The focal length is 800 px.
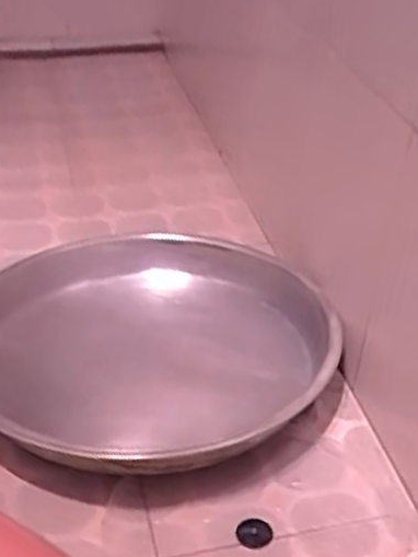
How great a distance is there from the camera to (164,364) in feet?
2.955

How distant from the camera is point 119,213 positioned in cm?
115.8

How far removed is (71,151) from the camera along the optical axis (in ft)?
4.567

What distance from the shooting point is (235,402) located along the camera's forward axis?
840mm

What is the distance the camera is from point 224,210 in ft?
3.835

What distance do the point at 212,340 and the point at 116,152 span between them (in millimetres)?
558

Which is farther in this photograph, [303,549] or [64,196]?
[64,196]

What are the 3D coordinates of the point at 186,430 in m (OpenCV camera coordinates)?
(-0.023, 0.158, 0.825)

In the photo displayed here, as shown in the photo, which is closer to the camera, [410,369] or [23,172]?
[410,369]

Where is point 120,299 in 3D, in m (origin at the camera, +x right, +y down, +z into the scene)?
(-0.108, 0.026, 0.994)

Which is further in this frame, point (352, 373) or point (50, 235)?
point (50, 235)

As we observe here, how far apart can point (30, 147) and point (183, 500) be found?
77.2cm

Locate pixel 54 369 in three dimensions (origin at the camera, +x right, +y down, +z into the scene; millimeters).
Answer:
(-172, 101, 890)

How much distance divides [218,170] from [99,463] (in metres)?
0.649

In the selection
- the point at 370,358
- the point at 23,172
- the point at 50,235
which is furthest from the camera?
the point at 23,172

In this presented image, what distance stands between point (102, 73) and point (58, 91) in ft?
0.283

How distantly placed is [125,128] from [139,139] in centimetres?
4.9

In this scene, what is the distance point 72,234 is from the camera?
1124 mm

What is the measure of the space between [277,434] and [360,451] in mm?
85

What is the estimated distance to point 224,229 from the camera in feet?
3.737

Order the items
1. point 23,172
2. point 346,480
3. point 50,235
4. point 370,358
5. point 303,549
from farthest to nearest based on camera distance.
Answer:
point 23,172, point 50,235, point 370,358, point 346,480, point 303,549

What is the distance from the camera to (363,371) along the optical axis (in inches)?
34.55

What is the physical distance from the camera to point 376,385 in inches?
33.88
